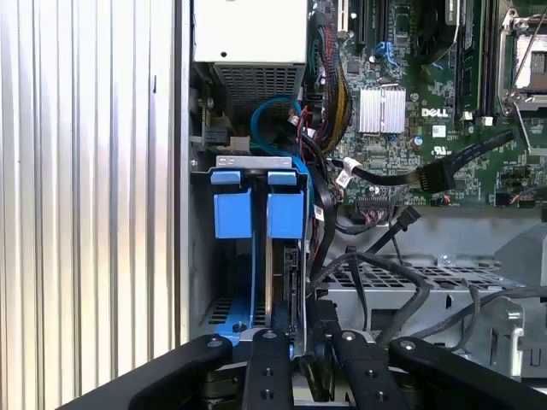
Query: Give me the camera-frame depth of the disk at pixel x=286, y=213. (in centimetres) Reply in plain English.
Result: From where the picture was taken, the disk at pixel x=286, y=213 is about 19.7 cm away.
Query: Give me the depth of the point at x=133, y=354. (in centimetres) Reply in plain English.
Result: From where the picture was taken, the point at x=133, y=354 is about 35.8 cm away.
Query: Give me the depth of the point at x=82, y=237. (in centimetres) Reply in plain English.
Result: From where the picture was taken, the point at x=82, y=237 is about 35.2 cm away.
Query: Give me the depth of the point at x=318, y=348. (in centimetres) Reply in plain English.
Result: From where the picture was taken, the point at x=318, y=348 is about 12.6 cm away.
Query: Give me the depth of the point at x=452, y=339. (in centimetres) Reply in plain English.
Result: From where the picture was taken, the point at x=452, y=339 is about 25.6 cm away.
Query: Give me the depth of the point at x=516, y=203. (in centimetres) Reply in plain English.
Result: From where the picture was taken, the point at x=516, y=203 is about 33.3 cm away.
